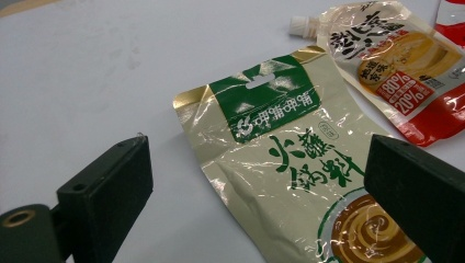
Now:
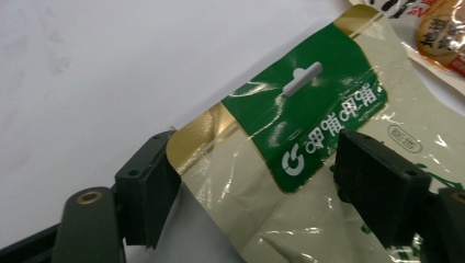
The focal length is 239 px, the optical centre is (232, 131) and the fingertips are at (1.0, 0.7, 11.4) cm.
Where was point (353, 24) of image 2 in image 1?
[304, 56]
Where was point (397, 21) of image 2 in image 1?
[349, 61]
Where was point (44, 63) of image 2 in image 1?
[126, 63]
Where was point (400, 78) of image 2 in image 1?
[335, 93]
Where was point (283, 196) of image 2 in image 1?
[235, 143]
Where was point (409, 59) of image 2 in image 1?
[348, 84]
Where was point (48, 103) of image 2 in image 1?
[123, 83]
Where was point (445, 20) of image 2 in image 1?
[376, 62]
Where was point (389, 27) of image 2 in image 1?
[332, 62]
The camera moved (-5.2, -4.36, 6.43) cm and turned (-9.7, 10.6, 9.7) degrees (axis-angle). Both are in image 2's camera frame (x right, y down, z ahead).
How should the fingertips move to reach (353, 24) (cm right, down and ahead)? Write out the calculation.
Same point in image 1: (304, 56)
Lens distortion: small
Corrected for the turn = (304, 56) rotated by (9.7, -10.6, -9.7) degrees = (244, 4)
Disparity in x = 244 - 353 = -109 px
Pixels from centre = 244 - 232 = 12 px
Depth = (focal length * move right - pixels from centre * move ahead) / disparity = (239 * (-5.2) - 12 * 6.43) / (-109) = (-1242.8 - 77.16) / (-109) = -1319.96 / (-109) = 12.1 cm
Right of the camera = (x - centre x) * depth / focal length = (353 - 232) * 12.1 / 239 = 6.1 cm
Down from the camera = (y - centre y) * depth / focal length = (24 - 131) * 12.1 / 239 = -5.4 cm
Offset = (right, down, depth) - fingertips = (6.1, -5.4, 12.1) - (1.0, 0.7, 11.4) = (5.1, -6.1, 0.7) cm
Between the fingers? no
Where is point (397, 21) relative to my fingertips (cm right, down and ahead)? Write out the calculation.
Same point in image 1: (349, 61)
Lens distortion: small
Corrected for the turn = (349, 61) rotated by (9.7, -10.6, -9.7) degrees = (288, 5)
Disparity in x = 288 - 397 = -109 px
Pixels from centre = 288 - 232 = 56 px
Depth = (focal length * move right - pixels from centre * move ahead) / disparity = (239 * (-5.2) - 56 * 6.43) / (-109) = (-1242.8 - 360.08) / (-109) = -1602.88 / (-109) = 14.7 cm
Right of the camera: about 10.3 cm
Down from the camera: about -6.9 cm
Offset = (right, down, depth) - fingertips = (10.3, -6.9, 14.7) - (1.0, 0.7, 11.4) = (9.3, -7.6, 3.3) cm
Between the fingers? no
